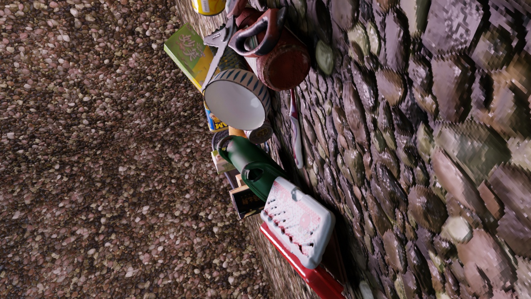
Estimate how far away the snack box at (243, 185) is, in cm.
102.0
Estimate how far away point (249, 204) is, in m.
0.783
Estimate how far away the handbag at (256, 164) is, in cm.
71.7
